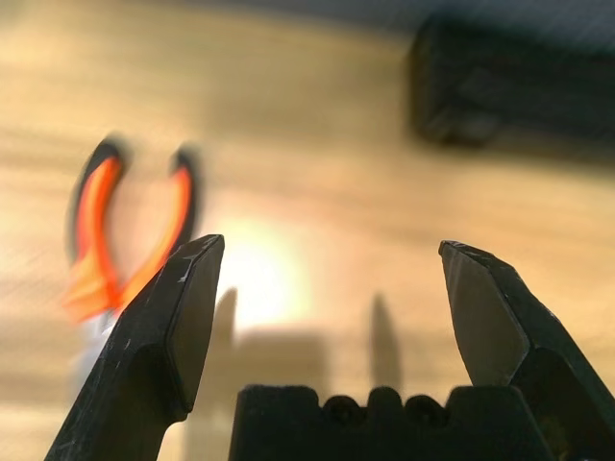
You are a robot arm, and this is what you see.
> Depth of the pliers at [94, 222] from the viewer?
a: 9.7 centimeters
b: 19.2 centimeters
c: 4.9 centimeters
b: 19.2 centimeters
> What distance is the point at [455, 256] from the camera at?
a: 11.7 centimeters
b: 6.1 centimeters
a: 11.7 centimeters
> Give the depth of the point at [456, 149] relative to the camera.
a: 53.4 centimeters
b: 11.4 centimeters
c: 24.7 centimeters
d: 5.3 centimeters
c: 24.7 centimeters
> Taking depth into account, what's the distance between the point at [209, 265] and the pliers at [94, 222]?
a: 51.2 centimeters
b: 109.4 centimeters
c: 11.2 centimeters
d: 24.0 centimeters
c: 11.2 centimeters
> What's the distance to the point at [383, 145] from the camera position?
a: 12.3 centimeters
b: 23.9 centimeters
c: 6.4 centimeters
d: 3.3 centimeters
b: 23.9 centimeters
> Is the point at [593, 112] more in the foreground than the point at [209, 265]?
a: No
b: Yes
a: No
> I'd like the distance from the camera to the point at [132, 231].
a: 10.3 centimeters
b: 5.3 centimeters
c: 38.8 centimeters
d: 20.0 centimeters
d: 20.0 centimeters
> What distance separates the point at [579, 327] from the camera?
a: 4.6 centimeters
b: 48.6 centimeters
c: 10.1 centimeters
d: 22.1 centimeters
d: 22.1 centimeters
